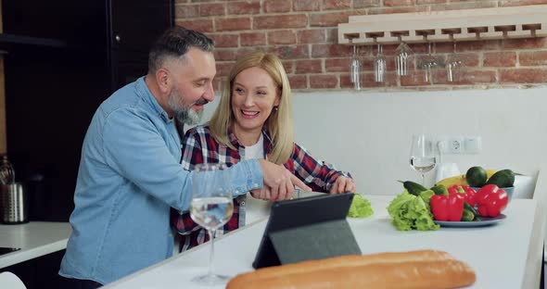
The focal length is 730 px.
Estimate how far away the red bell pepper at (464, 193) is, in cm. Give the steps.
Edge pixels: (448, 187), (475, 203)
Physical size ≈ 9.4 cm
Size in pixels = sqrt((475 - 448)^2 + (203 - 187)^2) = 31 px
Depth = focal length * physical size / size in pixels = 730 * 9.4 / 31 = 221.4 cm
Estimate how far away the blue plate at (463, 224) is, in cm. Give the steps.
Edge pixels: (436, 223), (506, 217)
Physical size ≈ 18.7 cm
Size in pixels = sqrt((506 - 436)^2 + (223 - 217)^2) = 70 px
Depth = focal length * physical size / size in pixels = 730 * 18.7 / 70 = 195.0 cm
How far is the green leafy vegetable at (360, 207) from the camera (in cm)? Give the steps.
Edge pixels: (348, 212), (373, 212)
Physical size ≈ 7.7 cm
Size in pixels = 373 - 348 = 25 px
Depth = focal length * physical size / size in pixels = 730 * 7.7 / 25 = 224.8 cm
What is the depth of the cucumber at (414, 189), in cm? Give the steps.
Edge pixels: (398, 180), (426, 190)
Physical size ≈ 9.6 cm
Size in pixels = sqrt((426 - 398)^2 + (190 - 180)^2) = 30 px
Depth = focal length * physical size / size in pixels = 730 * 9.6 / 30 = 233.6 cm
